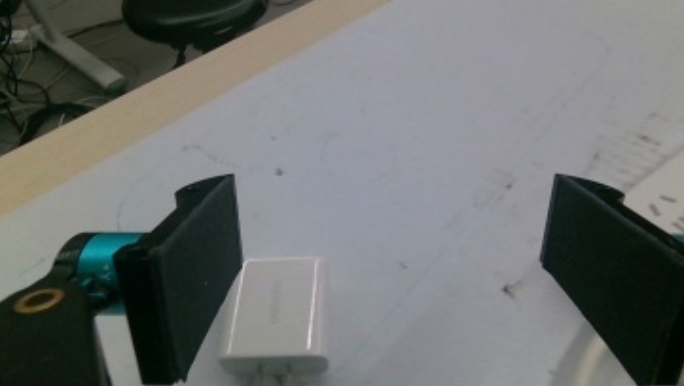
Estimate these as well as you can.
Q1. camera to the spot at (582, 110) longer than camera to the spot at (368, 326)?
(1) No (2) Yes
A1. 2

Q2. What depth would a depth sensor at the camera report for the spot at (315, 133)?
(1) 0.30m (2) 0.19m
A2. 1

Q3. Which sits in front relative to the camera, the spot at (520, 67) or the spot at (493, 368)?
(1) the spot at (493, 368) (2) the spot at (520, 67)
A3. 1

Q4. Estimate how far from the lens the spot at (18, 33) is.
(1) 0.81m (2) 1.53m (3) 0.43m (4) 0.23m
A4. 2

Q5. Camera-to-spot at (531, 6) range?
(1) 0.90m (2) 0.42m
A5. 2

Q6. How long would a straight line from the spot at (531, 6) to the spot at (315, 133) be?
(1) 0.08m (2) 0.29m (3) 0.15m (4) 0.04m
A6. 2

